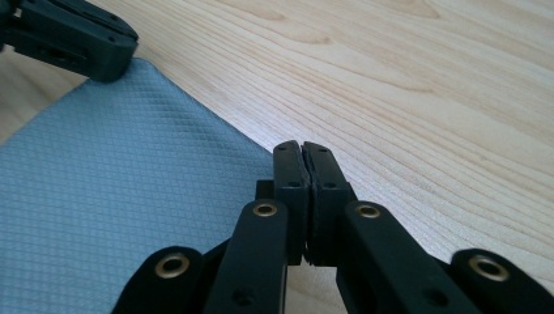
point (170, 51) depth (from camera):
16.4 centimeters
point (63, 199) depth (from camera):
12.0 centimeters
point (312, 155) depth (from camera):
8.6 centimeters
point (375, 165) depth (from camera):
13.3 centimeters
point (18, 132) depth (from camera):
13.4 centimeters
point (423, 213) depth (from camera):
12.3 centimeters
